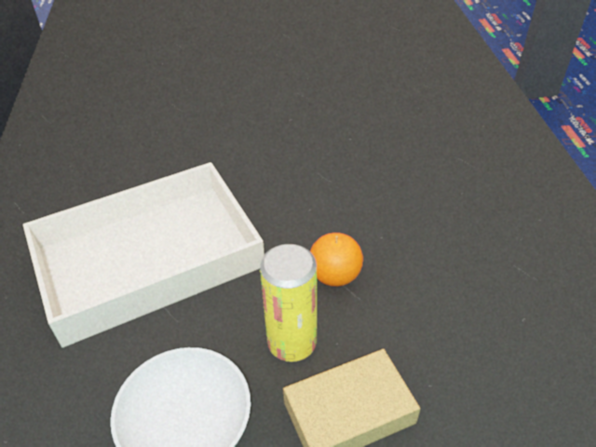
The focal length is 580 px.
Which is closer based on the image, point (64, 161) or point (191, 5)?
point (64, 161)

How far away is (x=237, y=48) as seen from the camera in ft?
3.60

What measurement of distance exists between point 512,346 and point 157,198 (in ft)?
1.57

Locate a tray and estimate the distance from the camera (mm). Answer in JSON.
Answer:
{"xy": [140, 251], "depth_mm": 729}

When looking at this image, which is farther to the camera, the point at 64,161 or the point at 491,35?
the point at 491,35

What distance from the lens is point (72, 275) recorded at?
27.71 inches

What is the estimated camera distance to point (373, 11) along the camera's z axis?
1195mm

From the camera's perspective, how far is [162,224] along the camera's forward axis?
2.500 ft

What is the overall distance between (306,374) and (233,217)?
24.3 cm

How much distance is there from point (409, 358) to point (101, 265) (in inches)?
15.23

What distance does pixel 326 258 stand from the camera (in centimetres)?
65.1

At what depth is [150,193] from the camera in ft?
2.50

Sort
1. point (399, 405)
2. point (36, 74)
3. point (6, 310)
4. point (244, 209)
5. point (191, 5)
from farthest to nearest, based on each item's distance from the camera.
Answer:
point (191, 5)
point (36, 74)
point (244, 209)
point (6, 310)
point (399, 405)

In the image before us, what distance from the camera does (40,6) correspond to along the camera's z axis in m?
2.73

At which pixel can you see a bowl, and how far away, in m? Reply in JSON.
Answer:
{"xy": [182, 402], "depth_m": 0.581}

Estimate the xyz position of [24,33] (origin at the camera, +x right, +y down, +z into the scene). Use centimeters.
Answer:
(-75.3, -52.2, 158.8)

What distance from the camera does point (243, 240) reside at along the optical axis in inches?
29.09

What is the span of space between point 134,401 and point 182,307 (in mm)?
132

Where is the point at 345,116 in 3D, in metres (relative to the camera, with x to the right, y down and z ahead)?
(0.078, -0.172, 0.932)
